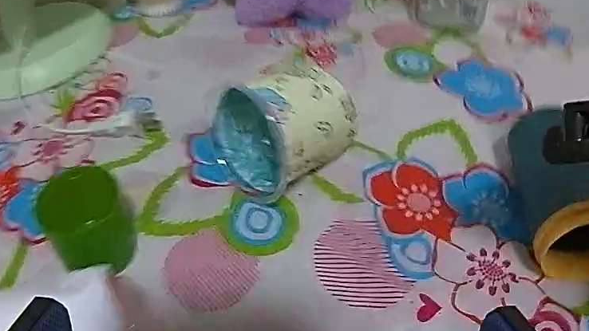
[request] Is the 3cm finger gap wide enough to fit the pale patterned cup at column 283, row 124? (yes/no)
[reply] no
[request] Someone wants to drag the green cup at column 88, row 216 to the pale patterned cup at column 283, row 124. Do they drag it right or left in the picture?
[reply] right
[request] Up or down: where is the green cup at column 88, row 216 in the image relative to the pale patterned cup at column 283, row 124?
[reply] down
